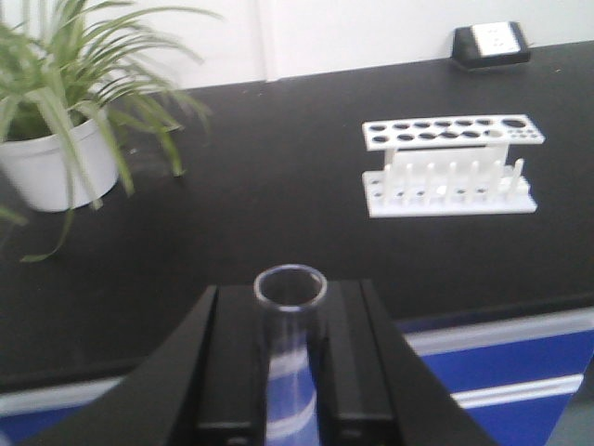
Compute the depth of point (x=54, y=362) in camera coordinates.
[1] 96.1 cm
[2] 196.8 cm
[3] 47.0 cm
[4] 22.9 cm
[3]
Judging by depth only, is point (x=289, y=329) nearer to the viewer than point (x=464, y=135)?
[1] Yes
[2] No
[1]
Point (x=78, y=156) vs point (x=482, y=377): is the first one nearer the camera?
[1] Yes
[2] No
[1]
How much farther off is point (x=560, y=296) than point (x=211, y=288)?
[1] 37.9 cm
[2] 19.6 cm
[1]
